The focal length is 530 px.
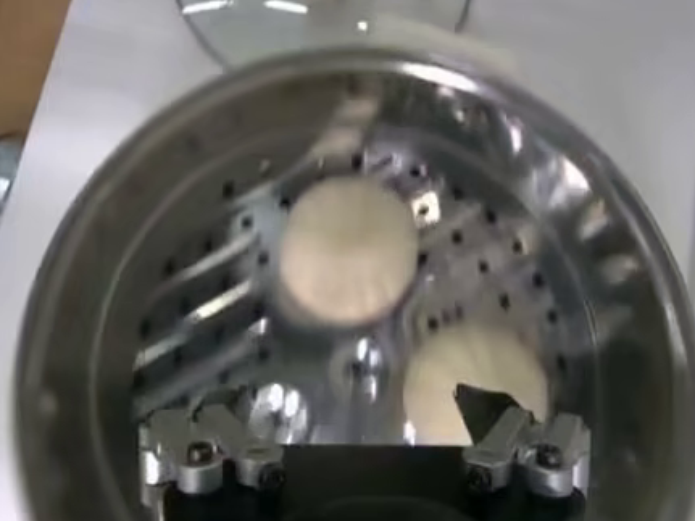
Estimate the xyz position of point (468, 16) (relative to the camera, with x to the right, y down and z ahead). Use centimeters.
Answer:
(11.3, -22.8, 50.0)

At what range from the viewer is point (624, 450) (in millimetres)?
252

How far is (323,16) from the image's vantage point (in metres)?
0.49

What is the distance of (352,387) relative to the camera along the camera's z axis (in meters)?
0.29

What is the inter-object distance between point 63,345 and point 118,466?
7.4 cm

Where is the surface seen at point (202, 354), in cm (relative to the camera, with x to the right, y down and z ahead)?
(-7.9, 5.1, 28.5)

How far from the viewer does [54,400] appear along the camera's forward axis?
0.743 feet

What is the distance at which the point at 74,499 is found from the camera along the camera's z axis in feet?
0.72

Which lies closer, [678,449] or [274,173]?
[678,449]

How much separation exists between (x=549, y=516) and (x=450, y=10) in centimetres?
46.6

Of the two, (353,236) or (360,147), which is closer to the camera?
(353,236)

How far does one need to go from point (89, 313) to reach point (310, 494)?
0.17 metres

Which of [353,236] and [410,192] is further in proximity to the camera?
[410,192]

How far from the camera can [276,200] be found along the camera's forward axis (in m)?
0.30

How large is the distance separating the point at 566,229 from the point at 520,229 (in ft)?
0.09

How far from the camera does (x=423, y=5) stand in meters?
0.49

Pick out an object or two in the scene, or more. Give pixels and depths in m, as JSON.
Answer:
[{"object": "steel basket", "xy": [68, 342], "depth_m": 0.240}]

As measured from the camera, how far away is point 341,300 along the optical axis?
0.27m
